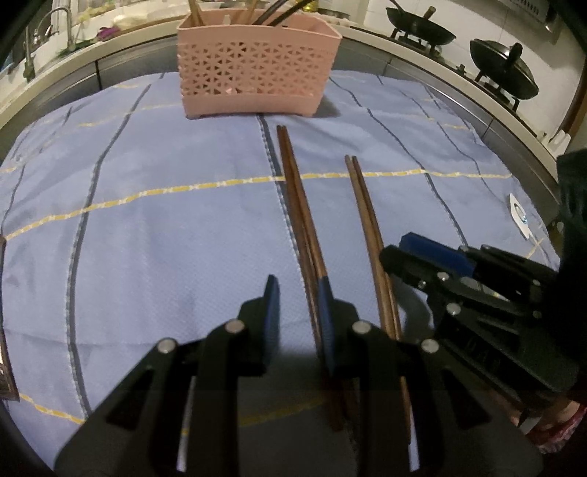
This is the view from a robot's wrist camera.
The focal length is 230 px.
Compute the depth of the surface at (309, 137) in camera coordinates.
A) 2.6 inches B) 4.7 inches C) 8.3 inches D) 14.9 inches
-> C
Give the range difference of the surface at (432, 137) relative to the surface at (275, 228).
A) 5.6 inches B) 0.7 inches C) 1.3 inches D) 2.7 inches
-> A
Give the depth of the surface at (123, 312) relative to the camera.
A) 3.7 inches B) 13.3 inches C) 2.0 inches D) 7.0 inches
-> A
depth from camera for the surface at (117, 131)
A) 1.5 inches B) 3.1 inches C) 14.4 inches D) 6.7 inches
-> D
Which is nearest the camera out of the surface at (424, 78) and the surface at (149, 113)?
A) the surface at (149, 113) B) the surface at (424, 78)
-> A
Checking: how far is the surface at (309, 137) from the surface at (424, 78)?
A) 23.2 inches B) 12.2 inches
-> A
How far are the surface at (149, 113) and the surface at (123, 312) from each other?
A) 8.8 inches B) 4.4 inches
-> A
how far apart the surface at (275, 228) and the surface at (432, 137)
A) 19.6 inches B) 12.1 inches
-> B
